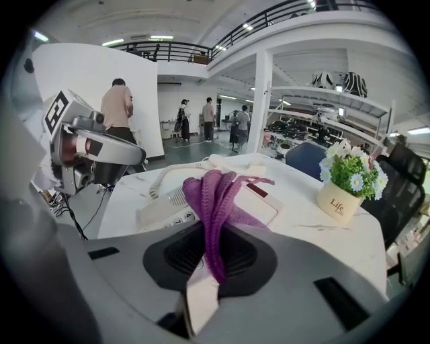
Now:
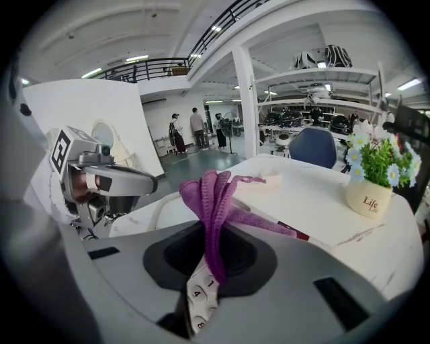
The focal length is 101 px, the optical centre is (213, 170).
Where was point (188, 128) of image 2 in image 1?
[196, 117]
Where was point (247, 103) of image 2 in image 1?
[259, 106]
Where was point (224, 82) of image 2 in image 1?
[242, 81]
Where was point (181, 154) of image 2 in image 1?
[184, 141]
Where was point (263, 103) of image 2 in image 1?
[273, 110]
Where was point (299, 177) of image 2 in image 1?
[282, 176]
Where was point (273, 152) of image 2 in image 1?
[272, 159]
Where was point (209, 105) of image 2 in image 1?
[222, 99]
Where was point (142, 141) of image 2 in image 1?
[149, 119]
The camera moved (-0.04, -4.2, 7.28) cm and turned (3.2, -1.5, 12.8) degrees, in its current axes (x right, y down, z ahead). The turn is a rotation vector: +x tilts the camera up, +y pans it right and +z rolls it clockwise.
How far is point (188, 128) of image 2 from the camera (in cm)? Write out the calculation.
In image 1: (196, 117)
Lens distortion: small
Without the rotation = (196, 117) rotated by (-3.2, 1.5, -12.8) degrees = (189, 129)
Parallax in x = 189 − 188 = 1 px, too small to triangulate
Depth ≈ 468.8 cm
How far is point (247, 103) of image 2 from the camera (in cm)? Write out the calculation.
In image 1: (259, 106)
Lens distortion: too large to triangulate
Depth ≈ 162.4 cm
